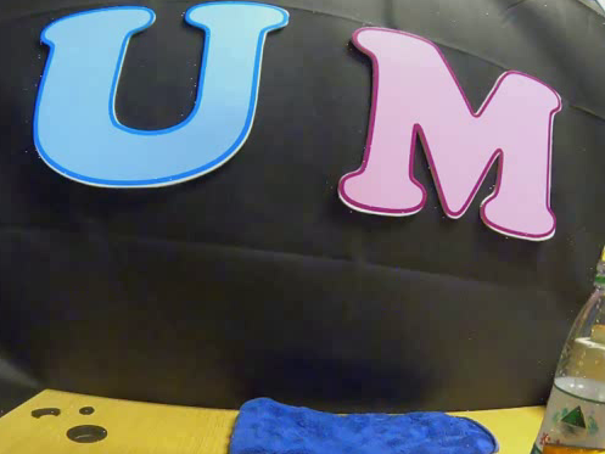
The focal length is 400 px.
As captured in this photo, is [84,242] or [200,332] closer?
[84,242]

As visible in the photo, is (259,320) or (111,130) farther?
(259,320)

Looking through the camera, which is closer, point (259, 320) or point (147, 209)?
point (147, 209)

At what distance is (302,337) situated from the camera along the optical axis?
51.3 cm

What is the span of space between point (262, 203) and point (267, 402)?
0.32m

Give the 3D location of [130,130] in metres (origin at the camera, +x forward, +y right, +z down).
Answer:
(0.427, -0.196, -0.140)

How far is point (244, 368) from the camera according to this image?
51.4 cm

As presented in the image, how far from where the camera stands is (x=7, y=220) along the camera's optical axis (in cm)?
42.1

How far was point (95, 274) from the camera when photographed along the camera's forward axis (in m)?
0.46

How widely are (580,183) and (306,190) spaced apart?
466 millimetres

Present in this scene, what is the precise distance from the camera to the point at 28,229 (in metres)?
0.43

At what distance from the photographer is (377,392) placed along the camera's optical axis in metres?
0.54

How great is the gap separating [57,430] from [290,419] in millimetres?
327

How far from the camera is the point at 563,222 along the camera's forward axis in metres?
0.54

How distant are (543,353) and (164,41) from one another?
79.8 cm

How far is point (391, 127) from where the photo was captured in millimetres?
496

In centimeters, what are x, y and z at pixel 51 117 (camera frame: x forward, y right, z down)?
(40.1, -29.6, -17.6)

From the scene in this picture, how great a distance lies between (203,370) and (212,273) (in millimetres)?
167

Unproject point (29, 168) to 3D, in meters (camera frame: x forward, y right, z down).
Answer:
(0.418, -0.341, -0.110)

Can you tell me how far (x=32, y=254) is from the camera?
0.44m

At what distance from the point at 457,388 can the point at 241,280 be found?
403mm
